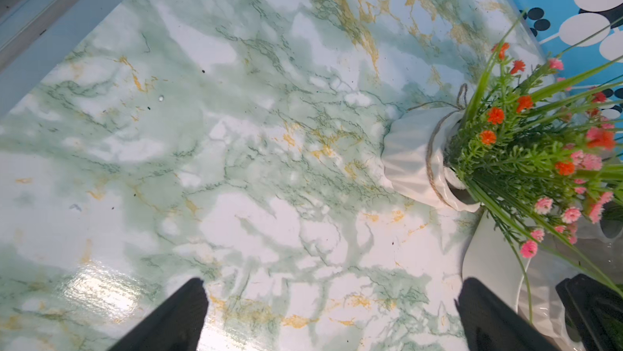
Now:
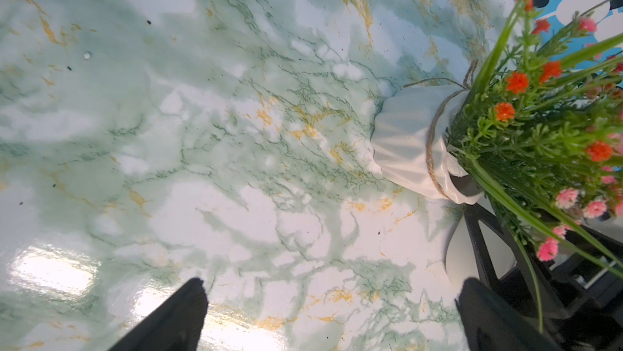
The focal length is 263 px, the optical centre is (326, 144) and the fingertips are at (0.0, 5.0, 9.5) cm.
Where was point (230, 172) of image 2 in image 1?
[262, 185]
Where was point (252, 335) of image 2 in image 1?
[279, 332]
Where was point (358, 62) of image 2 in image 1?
[366, 91]
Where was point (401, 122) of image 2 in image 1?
[405, 141]
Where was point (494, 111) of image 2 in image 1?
[480, 137]
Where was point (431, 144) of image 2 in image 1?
[430, 158]
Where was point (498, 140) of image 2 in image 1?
[486, 157]
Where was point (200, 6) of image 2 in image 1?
[240, 56]
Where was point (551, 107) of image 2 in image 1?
[531, 129]
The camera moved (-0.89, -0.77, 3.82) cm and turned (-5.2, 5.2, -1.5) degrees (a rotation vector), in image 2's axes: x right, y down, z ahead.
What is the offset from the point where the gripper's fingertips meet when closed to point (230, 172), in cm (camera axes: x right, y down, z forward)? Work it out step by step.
Match in image 1: (262, 185)
Lens distortion: small, but non-square pixels can throw off triangulation
Estimated depth ≈ 19.4 cm
Right of the camera ≈ -7.1 cm
Down from the camera ≈ 1.9 cm
From the fingertips = (right, down, depth) − fingertips = (-7.1, 1.9, 19.4) − (0.0, 5.0, 9.5) = (-7.1, -3.1, 9.9) cm
Would closing now pinch that exact spot? no
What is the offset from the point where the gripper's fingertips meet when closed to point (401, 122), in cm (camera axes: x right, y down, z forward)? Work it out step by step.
Match in image 1: (405, 141)
Lens distortion: small
Without the rotation = (405, 141) rotated by (5.2, -5.2, 1.5) degrees = (380, 119)
Disparity in x = 380 − 401 = -21 px
Pixels from centre = 380 − 326 = 54 px
Depth = (focal length × move right − pixels from centre × move ahead) ÷ disparity = (263 × (-0.89) − 54 × 3.82) ÷ (-21) = (-234.07 − 206.28) ÷ (-21) = -440.35 ÷ (-21) = 21.0 cm
Right of the camera ≈ 5.9 cm
Down from the camera ≈ -1.6 cm
From the fingertips = (right, down, depth) − fingertips = (5.9, -1.6, 21.0) − (0.0, 5.0, 9.5) = (5.9, -6.6, 11.5) cm
Would closing now pinch that exact spot? no
